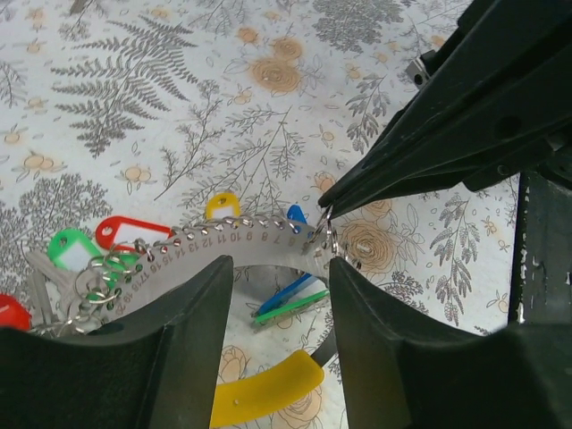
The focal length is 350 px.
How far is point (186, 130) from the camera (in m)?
0.25
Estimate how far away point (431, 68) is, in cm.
18.0
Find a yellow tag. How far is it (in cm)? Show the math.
Pixel: (223, 205)
Endpoints: (207, 207), (239, 203)
Size in pixels = sqrt((239 - 207)^2 + (207 - 203)^2) = 32 px
Physical size: about 2.0 cm
Depth = focal length * physical size / size in pixels = 350 * 2.0 / 32 = 21.9 cm
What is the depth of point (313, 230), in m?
0.17
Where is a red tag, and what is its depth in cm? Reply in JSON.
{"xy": [116, 230], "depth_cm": 20.5}
